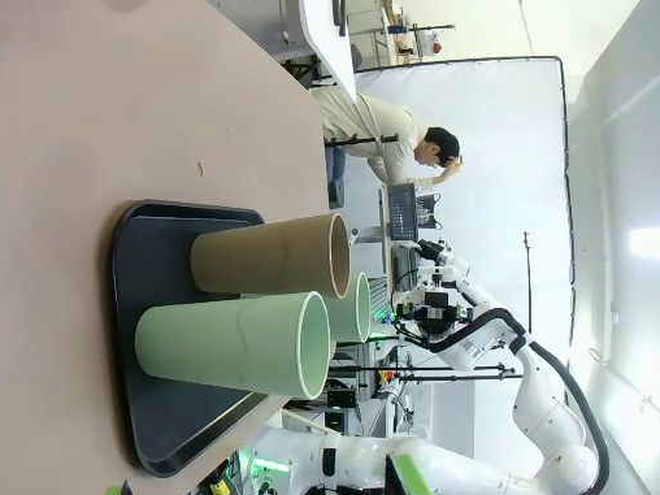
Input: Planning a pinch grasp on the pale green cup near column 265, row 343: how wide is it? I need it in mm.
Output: Approx. 70 mm.
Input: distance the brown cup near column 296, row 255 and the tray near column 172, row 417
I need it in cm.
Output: Approx. 20.0 cm.
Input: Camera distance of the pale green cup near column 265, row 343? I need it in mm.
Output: Approx. 352 mm.
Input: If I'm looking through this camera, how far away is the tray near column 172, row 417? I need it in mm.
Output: Approx. 449 mm.
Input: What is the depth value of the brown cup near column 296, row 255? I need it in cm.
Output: Approx. 43.8 cm.
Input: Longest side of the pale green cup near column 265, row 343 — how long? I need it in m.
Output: Approx. 0.170 m.
